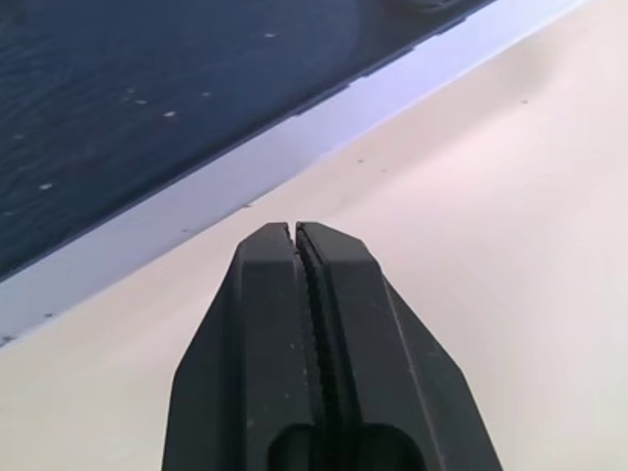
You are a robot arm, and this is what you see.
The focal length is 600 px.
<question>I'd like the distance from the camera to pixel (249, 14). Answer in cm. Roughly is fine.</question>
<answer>10 centimeters.</answer>
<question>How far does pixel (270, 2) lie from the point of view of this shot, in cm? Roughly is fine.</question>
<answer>The camera is 10 centimeters from pixel (270, 2).</answer>
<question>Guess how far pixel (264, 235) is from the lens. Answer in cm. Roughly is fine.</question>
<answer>About 9 centimeters from the camera.</answer>
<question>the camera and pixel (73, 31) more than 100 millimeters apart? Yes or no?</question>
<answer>No</answer>
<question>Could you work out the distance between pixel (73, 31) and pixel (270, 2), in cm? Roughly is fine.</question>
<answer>Looks like 3 centimeters.</answer>
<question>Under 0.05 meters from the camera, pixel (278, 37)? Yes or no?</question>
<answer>No</answer>
